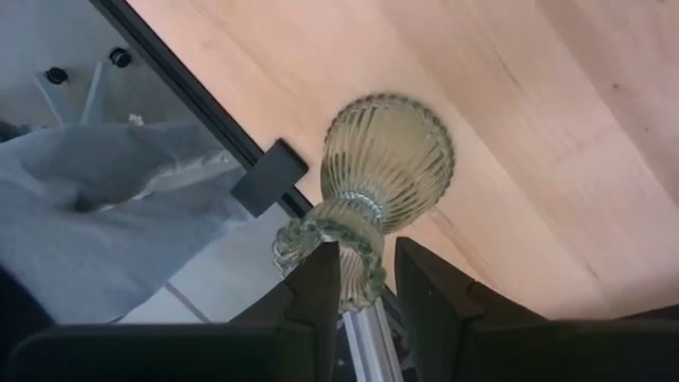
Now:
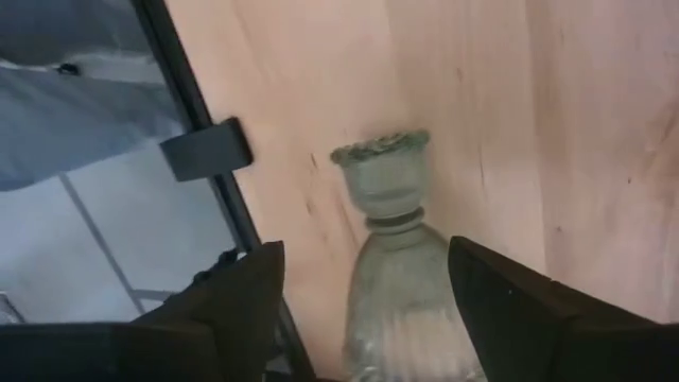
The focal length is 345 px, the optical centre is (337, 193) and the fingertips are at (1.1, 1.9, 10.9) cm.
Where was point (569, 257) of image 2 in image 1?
[642, 107]
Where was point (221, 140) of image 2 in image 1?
[277, 163]
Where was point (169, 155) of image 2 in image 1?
[240, 199]
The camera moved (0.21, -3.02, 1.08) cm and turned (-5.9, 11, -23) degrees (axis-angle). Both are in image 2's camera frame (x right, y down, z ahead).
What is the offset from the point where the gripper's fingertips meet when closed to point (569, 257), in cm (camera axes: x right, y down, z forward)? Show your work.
Match in image 1: (642, 107)
Lens distortion: small
With the camera's turn undone = (642, 107) rotated by (5.9, -11, 23) degrees = (558, 184)
Parallax in y = 184 − 257 = -73 px
Pixels from centre = 184 − 193 = -9 px
Depth = (focal length × move down − pixels from centre × move ahead) / parallax = (345 × (-3.02) − (-9) × 1.08) / (-73) = (-1041.9 − (-9.72)) / (-73) = -1032.18 / (-73) = 14.1 cm
Right of the camera = (x − centre x) × depth / focal length = (569 − 337) × 14.1 / 345 = 9.5 cm
Down from the camera = (y − centre y) × depth / focal length = (257 − 193) × 14.1 / 345 = 2.6 cm
Offset = (right, down, depth) − fingertips = (9.5, 2.6, 14.1) − (1.1, 1.9, 10.9) = (8.4, 0.7, 3.2) cm
If I closed now, would that point be between the fingertips? no
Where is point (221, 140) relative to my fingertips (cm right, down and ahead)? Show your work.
Match in image 1: (277, 163)
Lens distortion: small
With the camera's turn undone = (277, 163) rotated by (5.9, -11, 23) degrees = (231, 89)
Parallax in y = 89 − 140 = -51 px
Pixels from centre = 89 − 193 = -104 px
Depth = (focal length × move down − pixels from centre × move ahead) / parallax = (345 × (-3.02) − (-104) × 1.08) / (-51) = (-1041.9 − (-112.32)) / (-51) = -929.58 / (-51) = 18.2 cm
Right of the camera = (x − centre x) × depth / focal length = (221 − 337) × 18.2 / 345 = -6.1 cm
Down from the camera = (y − centre y) × depth / focal length = (140 − 193) × 18.2 / 345 = -2.8 cm
Offset = (right, down, depth) − fingertips = (-6.1, -2.8, 18.2) − (1.1, 1.9, 10.9) = (-7.2, -4.7, 7.3) cm
If I closed now, would that point be between the fingertips? no
